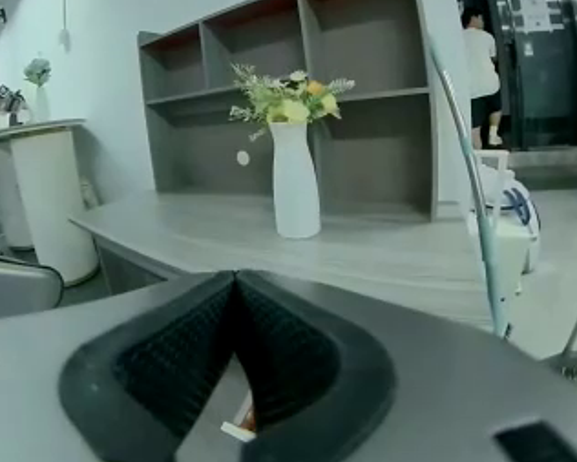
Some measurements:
From the lens, the spot at pixel (x=8, y=143) is about 102 centimeters away.
From the lens, the spot at pixel (x=170, y=115) is about 91 centimeters away.
From the lens, the spot at pixel (x=335, y=88) is about 48 centimeters away.
